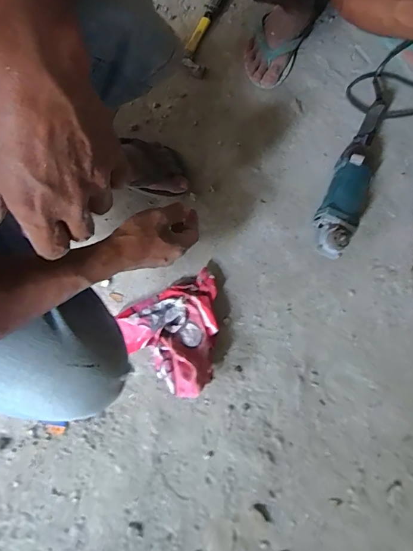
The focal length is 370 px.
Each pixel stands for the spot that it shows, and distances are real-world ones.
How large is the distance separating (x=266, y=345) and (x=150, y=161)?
15.72 inches

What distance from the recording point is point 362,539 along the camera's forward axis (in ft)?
2.407

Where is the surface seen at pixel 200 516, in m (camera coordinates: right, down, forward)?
(-0.014, 0.378, 0.730)

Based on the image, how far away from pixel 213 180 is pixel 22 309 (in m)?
0.454

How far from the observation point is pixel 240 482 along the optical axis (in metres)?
0.723

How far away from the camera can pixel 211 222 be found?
713 mm

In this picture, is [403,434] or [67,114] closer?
[67,114]

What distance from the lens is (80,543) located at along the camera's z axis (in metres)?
0.723

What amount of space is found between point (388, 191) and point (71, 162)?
2.272ft

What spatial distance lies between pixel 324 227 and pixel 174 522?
0.555 meters

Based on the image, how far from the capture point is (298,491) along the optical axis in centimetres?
73.3

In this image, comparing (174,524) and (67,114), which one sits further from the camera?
(174,524)

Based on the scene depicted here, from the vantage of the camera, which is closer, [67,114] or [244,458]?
[67,114]

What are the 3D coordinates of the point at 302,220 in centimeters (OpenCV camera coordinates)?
(18.0, -11.8, 70.9)

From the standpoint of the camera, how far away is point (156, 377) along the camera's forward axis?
731 mm

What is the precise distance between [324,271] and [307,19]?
48.2cm

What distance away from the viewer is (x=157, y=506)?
72.6 centimetres

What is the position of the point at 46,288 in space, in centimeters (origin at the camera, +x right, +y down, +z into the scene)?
(-15.6, 0.6, 36.6)

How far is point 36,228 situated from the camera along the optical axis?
0.214 metres

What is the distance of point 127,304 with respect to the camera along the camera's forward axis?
0.712 metres

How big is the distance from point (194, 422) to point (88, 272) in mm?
429
